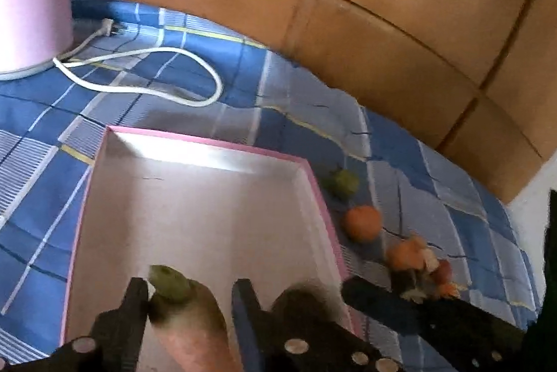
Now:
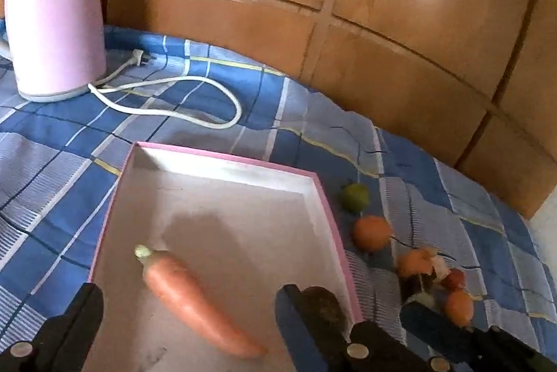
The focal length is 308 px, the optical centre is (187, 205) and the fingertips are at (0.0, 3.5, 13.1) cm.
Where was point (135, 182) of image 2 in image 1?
[109, 172]
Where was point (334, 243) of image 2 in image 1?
[327, 236]
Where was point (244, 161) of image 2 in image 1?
[227, 146]
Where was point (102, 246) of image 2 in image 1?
[78, 250]
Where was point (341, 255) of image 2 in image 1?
[334, 248]
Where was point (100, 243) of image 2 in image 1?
[75, 247]
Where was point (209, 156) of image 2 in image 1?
[189, 141]
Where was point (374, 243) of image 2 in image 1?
[365, 234]
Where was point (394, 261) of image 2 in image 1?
[384, 252]
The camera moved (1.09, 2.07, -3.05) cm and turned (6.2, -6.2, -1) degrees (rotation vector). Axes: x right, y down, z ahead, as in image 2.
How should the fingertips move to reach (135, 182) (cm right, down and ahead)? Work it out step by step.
Match in image 1: (109, 172)
Lens distortion: small
Corrected for the turn = (109, 172) rotated by (-6.2, 6.2, 1) degrees = (144, 205)
Disparity in y = 205 - 182 = 23 px
Pixels from centre = 205 - 205 = 0 px
Depth = (focal length * move down - pixels from centre * move ahead) / disparity = (308 * 2.07 - 0 * (-3.05)) / 23 = (637.56 - 0) / 23 = 637.56 / 23 = 27.7 cm
Right of the camera = (x - centre x) * depth / focal length = (135 - 187) * 27.7 / 308 = -4.7 cm
Down from the camera = (y - centre y) * depth / focal length = (182 - 205) * 27.7 / 308 = -2.1 cm
From the fingertips = (right, down, depth) - fingertips = (-4.7, -2.1, 27.7) - (0.0, 3.5, 13.1) = (-4.7, -5.6, 14.6) cm
If I closed now, would that point be between the fingertips? no
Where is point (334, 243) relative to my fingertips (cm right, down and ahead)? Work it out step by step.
Match in image 1: (327, 236)
Lens distortion: large, but it mostly cancels out here
Corrected for the turn = (327, 236) rotated by (-6.2, 6.2, 1) degrees = (372, 276)
Disparity in x = 372 - 334 = 38 px
Pixels from centre = 372 - 187 = 185 px
Depth = (focal length * move right - pixels from centre * move ahead) / disparity = (308 * 1.09 - 185 * (-3.05)) / 38 = (335.72 - (-564.25)) / 38 = 899.97 / 38 = 23.7 cm
Right of the camera ≈ 12.4 cm
Down from the camera ≈ 3.2 cm
From the fingertips = (right, down, depth) - fingertips = (12.4, 3.2, 23.7) - (0.0, 3.5, 13.1) = (12.4, -0.3, 10.6) cm
If I closed now, would that point be between the fingertips? no
